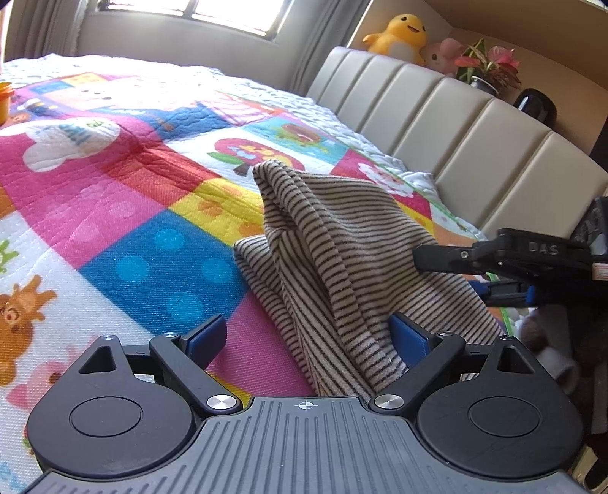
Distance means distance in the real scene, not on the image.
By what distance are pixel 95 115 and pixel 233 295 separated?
0.319 m

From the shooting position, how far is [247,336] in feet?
0.495

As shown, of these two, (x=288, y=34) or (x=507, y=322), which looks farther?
(x=288, y=34)

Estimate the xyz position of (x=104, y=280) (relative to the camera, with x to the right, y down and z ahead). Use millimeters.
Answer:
(-113, 17, 132)

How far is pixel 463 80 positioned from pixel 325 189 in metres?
1.109

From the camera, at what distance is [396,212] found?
7.22 inches

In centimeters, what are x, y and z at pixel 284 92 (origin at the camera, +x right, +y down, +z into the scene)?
(-7.8, -64.3, 103.5)

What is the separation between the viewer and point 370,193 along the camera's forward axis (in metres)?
0.177

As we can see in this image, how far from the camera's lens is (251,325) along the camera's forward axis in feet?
0.517

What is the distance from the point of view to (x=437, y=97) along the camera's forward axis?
2.060ft

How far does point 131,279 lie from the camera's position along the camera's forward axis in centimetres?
14.3

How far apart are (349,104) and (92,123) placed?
907mm

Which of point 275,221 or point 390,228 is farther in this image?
point 390,228

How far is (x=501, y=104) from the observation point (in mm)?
485

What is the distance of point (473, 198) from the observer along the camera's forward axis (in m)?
0.547

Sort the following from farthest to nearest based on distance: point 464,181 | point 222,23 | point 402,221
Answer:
point 222,23, point 464,181, point 402,221

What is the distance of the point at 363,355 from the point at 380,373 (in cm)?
1.2
